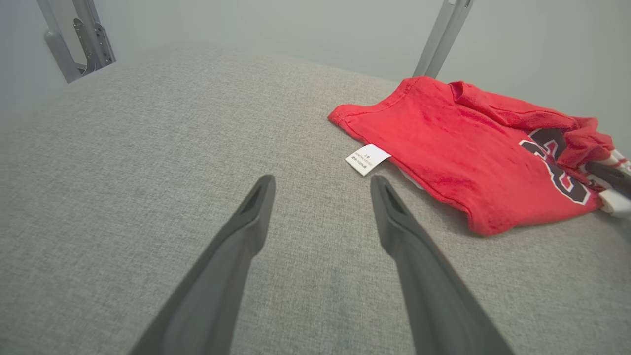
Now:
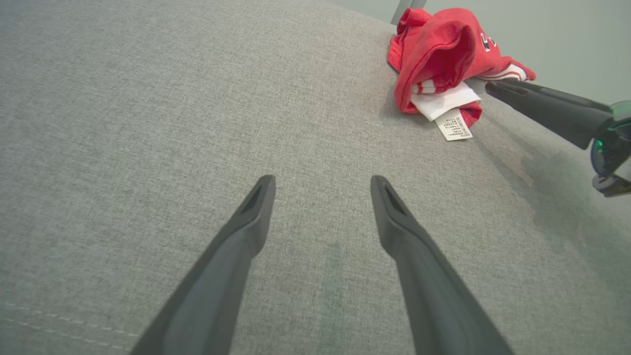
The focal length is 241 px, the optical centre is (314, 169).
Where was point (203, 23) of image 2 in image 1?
[232, 126]
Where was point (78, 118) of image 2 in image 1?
[103, 266]
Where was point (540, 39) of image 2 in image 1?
[575, 80]
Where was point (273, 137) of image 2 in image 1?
[309, 276]
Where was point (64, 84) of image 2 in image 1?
[91, 220]
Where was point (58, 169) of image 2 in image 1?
[80, 339]
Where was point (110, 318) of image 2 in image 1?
out of view
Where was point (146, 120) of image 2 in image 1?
[172, 265]
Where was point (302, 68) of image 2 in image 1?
[335, 171]
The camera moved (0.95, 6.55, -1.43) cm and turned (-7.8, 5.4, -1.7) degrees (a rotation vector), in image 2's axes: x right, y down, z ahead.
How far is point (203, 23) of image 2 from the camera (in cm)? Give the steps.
Match in image 1: (232, 126)
Lens distortion: small
Without the rotation = (232, 126) rotated by (7.8, -5.4, 1.7) degrees = (204, 86)
Parallax in y = 86 − 23 = 63 px
Pixels from centre = 86 − 169 = -83 px
Depth = (focal length × move down − pixels from centre × move ahead) ÷ parallax = (241 × 6.55 − (-83) × (-1.43)) ÷ 63 = (1578.55 − 118.69) ÷ 63 = 1459.86 ÷ 63 = 23.2 cm
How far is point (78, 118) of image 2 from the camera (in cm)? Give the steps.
Match in image 1: (103, 266)
Lens distortion: too large to triangulate
Estimated depth ≈ 14.0 cm
